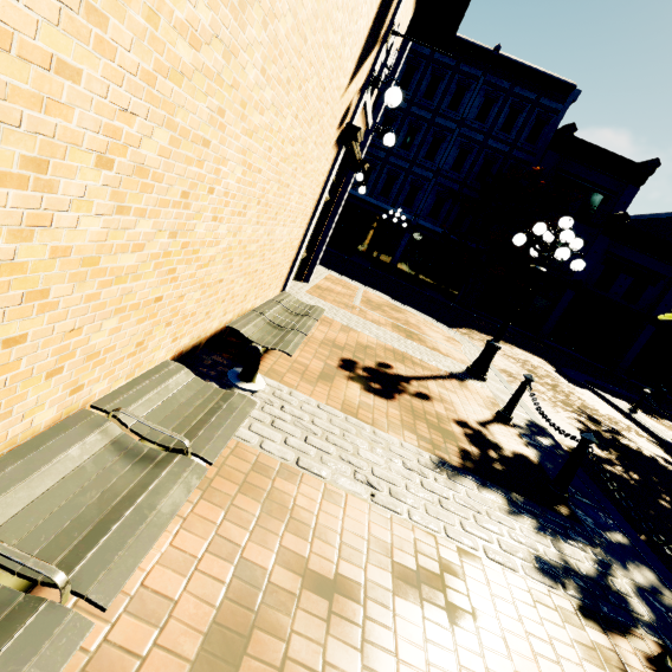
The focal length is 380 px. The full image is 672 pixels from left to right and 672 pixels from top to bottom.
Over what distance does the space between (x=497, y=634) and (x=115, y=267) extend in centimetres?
332

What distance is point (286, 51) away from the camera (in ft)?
9.76

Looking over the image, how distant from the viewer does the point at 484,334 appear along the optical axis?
17030mm

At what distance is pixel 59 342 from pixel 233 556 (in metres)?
1.55

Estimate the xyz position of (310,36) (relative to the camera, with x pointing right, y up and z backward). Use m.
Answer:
(-0.23, 2.68, -3.28)

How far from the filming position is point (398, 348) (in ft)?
26.2

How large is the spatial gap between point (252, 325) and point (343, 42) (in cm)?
341

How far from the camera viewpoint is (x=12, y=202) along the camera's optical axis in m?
1.36

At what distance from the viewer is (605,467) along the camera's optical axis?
704cm

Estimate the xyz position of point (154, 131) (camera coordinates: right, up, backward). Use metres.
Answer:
(-0.96, 1.08, -1.92)

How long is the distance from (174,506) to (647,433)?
14.2 meters

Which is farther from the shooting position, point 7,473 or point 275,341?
point 275,341

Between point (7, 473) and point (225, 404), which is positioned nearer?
point (7, 473)

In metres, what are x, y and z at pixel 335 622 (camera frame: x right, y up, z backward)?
(-0.01, -1.58, -2.14)

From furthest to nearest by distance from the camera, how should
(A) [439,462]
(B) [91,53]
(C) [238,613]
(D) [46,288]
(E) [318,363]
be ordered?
(E) [318,363] > (A) [439,462] > (C) [238,613] > (D) [46,288] > (B) [91,53]

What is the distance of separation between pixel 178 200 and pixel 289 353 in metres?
1.79

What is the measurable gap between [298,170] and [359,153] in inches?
160

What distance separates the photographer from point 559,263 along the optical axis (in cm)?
2384

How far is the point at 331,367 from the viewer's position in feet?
18.2

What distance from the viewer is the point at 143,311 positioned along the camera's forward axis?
2646 mm

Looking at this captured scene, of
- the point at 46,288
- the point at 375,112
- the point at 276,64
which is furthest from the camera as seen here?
the point at 375,112

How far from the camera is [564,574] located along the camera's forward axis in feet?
11.2

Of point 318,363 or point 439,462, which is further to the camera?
point 318,363
